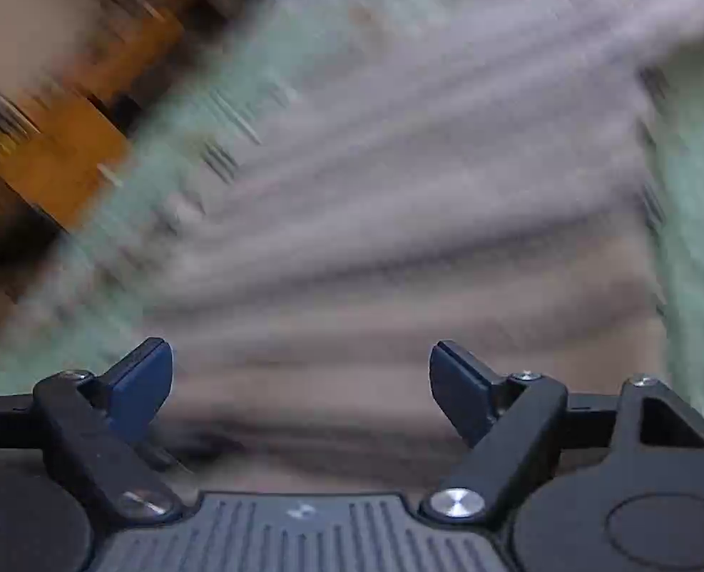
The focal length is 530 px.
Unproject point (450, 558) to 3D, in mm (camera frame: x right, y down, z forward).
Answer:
(11, 30, 52)

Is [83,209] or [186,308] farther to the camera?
[83,209]

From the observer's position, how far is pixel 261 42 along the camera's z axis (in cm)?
93.4

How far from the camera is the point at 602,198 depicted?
180mm

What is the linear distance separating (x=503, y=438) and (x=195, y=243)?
1.234 ft

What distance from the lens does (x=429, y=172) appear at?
0.893 ft

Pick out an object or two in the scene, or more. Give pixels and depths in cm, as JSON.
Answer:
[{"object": "sweater", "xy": [409, 220], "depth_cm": 25.5}]

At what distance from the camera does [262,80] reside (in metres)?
0.701

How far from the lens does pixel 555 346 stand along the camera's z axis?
0.160 m

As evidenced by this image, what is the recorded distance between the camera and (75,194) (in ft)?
4.780

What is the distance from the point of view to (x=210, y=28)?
2162 millimetres

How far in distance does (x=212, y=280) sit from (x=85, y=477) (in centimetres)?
29.4

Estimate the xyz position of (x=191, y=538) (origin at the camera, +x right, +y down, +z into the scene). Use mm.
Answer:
(-17, 29, 53)

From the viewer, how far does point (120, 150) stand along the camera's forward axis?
160.2 cm

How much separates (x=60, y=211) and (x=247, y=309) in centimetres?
139.7

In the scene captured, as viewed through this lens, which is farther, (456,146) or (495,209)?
(456,146)

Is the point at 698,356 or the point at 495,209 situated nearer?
the point at 698,356

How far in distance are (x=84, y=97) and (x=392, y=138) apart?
5.168 ft
